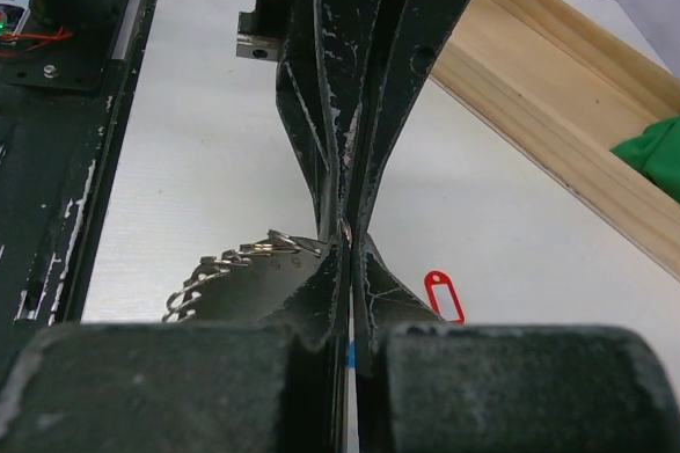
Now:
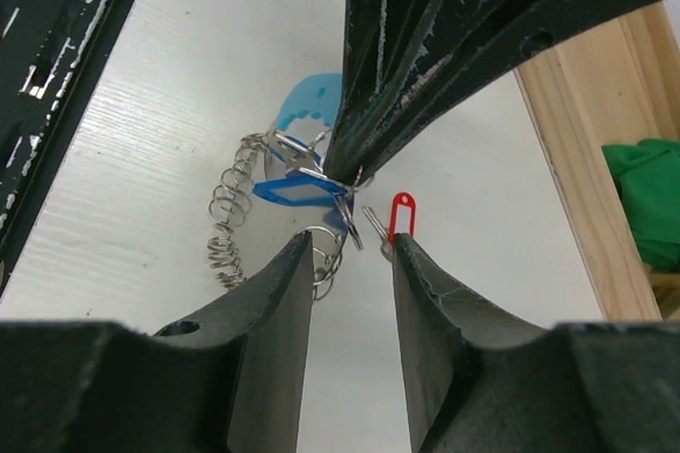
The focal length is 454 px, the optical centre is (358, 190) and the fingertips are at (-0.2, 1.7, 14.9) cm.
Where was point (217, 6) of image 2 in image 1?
[186, 175]
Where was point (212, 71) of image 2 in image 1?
[198, 230]
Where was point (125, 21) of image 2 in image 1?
[104, 220]
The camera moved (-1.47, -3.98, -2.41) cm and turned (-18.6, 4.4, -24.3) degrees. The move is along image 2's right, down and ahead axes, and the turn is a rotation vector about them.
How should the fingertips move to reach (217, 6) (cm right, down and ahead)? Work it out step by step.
Match in image 1: (186, 175)
Lens distortion: small
With the camera's turn undone = (186, 175) rotated by (18.6, -4.4, 24.3) degrees = (185, -68)
Shift in y = -68 - 6 = -74 px
Pixels from centre = -68 - 190 = -258 px
Depth = (focal length × move down - pixels from centre × move ahead) / shift = (454 × (-3.98) - (-258) × (-2.41)) / (-74) = (-1806.92 - 621.78) / (-74) = -2428.7 / (-74) = 32.8 cm
Right of the camera ≈ -10.3 cm
Down from the camera ≈ -13.4 cm
From the fingertips = (right, down, depth) - fingertips = (-10.3, -13.4, 32.8) - (-0.2, 1.7, 14.9) = (-10.1, -15.1, 17.9) cm
Between the fingers? no
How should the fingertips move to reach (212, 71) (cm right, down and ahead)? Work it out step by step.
Match in image 1: (198, 230)
Lens distortion: small
With the camera's turn undone = (198, 230) rotated by (18.6, -4.4, 24.3) degrees = (179, -1)
Shift in y = -1 - 71 = -72 px
Pixels from centre = -1 - 190 = -191 px
Depth = (focal length × move down - pixels from centre × move ahead) / shift = (454 × (-3.98) - (-191) × (-2.41)) / (-72) = (-1806.92 - 460.31) / (-72) = -2267.23 / (-72) = 31.5 cm
Right of the camera = (x - centre x) × depth / focal length = (212 - 358) × 31.5 / 454 = -10.1 cm
Down from the camera = (y - centre y) × depth / focal length = (71 - 190) × 31.5 / 454 = -8.3 cm
From the fingertips = (right, down, depth) - fingertips = (-10.1, -8.3, 31.5) - (-0.2, 1.7, 14.9) = (-9.9, -10.0, 16.6) cm
Between the fingers? no
